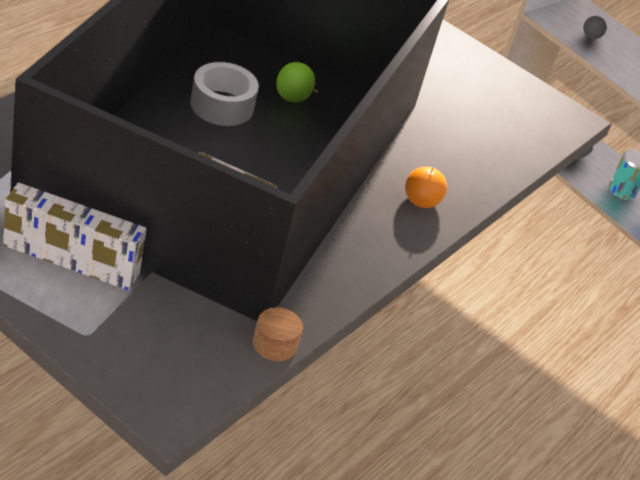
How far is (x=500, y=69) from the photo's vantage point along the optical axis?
225.1cm

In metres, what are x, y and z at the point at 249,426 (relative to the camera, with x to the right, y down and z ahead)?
(-0.136, 0.359, 2.404)

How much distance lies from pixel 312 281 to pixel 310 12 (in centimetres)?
53.7

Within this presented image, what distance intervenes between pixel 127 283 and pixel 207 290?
0.11 metres

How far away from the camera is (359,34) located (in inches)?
81.05

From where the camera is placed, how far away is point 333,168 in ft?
5.45

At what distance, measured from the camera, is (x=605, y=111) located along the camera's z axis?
3.45m

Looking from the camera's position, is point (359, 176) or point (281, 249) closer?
point (281, 249)

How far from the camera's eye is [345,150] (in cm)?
168.8

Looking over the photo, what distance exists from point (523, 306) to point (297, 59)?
950mm

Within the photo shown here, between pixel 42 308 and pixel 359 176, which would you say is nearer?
pixel 42 308

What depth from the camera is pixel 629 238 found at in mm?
3059

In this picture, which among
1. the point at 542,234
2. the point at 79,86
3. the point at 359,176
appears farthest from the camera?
the point at 542,234

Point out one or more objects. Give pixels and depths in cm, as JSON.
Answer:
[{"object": "cylinder", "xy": [277, 334], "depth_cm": 161.4}]

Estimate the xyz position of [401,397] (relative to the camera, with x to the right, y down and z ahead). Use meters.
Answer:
(0.165, 0.319, 2.536)

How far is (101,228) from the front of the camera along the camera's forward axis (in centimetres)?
162.5

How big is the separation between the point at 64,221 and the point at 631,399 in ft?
4.87

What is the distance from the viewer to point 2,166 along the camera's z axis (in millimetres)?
1800
